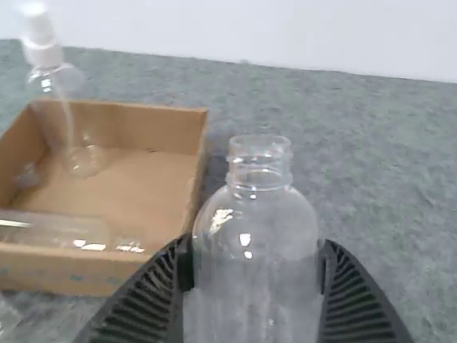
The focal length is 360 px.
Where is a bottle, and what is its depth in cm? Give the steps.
Pixel: (257, 244)
Opposite edges: (193, 251), (319, 251)
Size in the image = 319 − 193 = 126 px
Physical size ≈ 4.2 cm
Depth = focal length × physical size / size in the image = 360 × 4.2 / 126 = 12.0 cm
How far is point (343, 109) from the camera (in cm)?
49.5
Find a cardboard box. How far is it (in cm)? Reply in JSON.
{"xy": [146, 190], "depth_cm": 37.3}
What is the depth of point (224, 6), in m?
0.530
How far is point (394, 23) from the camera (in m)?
0.521
